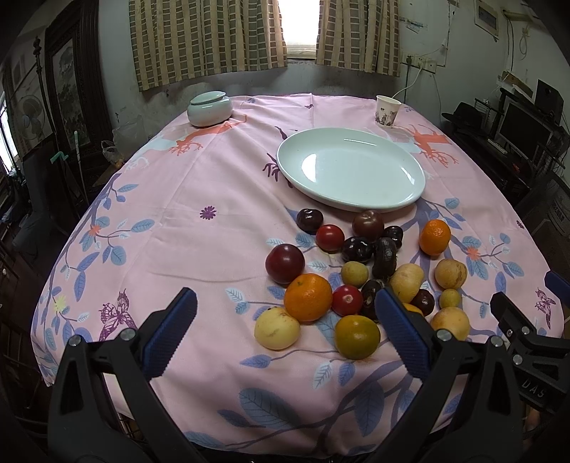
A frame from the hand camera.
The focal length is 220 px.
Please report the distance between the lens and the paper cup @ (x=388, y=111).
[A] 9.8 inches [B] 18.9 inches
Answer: [B]
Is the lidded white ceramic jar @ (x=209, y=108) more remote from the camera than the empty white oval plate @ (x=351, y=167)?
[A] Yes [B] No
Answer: [A]
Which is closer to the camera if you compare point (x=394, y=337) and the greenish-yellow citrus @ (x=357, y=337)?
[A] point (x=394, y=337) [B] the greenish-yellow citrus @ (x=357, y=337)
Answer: [A]
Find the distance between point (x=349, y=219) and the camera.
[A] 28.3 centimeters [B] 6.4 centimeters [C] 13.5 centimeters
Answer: [A]
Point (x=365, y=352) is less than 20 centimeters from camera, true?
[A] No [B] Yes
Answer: [B]
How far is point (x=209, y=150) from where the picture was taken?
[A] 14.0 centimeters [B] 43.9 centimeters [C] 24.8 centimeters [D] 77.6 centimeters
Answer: [B]
